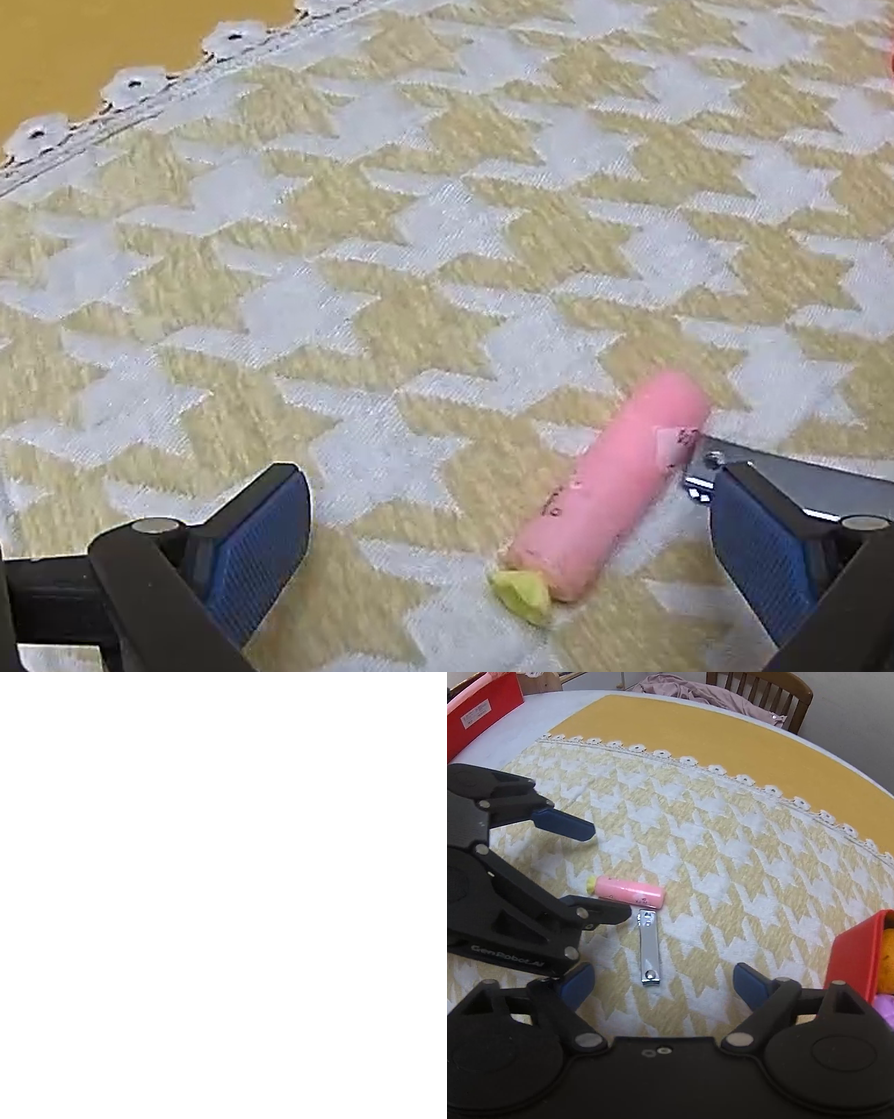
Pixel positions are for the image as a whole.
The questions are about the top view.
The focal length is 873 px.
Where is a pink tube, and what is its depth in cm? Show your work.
Location: (620, 486)
Edge pixels: (572, 473), (637, 524)
Span in pixels = sqrt((637 - 572)^2 + (524 - 473)^2) = 83 px
Physical span ≈ 1.7 cm
Depth = focal length * physical span / span in pixels = 873 * 1.7 / 83 = 17.9 cm
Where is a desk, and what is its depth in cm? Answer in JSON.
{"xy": [312, 242], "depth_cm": 21.9}
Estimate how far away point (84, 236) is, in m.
0.216
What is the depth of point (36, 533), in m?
0.166
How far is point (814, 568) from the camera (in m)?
0.105
